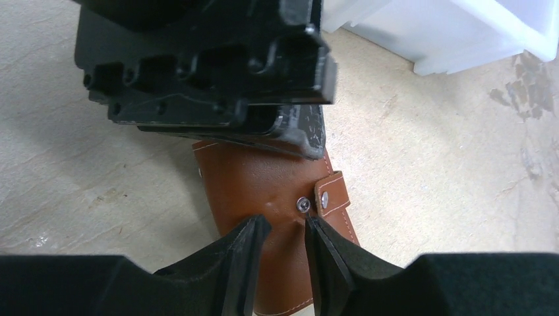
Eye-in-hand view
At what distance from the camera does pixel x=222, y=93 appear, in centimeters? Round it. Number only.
7
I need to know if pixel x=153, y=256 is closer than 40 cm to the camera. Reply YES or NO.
YES.
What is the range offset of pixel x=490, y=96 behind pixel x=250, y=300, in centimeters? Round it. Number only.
13
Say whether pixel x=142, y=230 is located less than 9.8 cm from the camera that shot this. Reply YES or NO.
NO.
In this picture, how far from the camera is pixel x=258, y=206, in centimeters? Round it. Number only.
15
